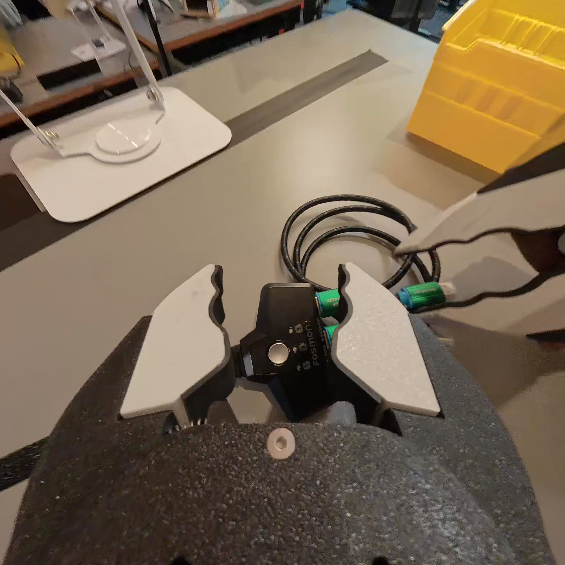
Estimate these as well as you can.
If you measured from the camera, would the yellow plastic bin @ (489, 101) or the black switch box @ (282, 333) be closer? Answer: The black switch box
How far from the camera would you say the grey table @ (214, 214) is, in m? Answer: About 0.260 metres
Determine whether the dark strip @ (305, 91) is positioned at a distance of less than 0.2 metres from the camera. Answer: No
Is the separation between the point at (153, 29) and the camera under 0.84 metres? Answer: No
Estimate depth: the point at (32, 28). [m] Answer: About 1.286 metres
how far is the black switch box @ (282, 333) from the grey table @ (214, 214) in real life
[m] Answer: About 0.163 metres
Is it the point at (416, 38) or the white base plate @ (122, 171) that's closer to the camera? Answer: The white base plate @ (122, 171)
